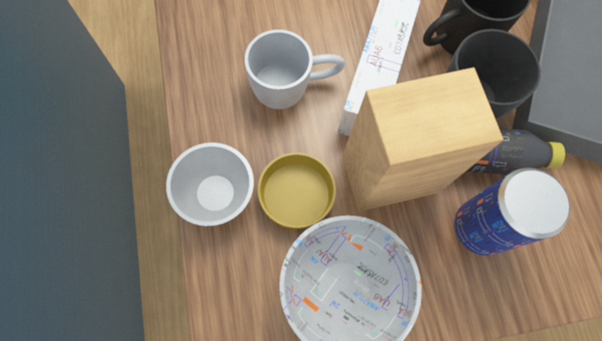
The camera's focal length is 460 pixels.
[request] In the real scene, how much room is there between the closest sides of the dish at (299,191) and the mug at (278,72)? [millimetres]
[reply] about 63mm
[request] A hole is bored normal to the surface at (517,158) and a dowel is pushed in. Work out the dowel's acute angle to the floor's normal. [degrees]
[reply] about 36 deg
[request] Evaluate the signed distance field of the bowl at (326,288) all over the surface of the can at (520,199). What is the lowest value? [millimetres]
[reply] about 73mm
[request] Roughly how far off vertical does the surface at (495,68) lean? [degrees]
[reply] about 17 deg
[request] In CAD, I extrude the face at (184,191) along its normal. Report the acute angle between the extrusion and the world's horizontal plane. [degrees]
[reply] about 29 deg
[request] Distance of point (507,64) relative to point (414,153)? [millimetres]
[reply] about 263mm
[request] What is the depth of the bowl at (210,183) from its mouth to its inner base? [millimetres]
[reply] about 40mm
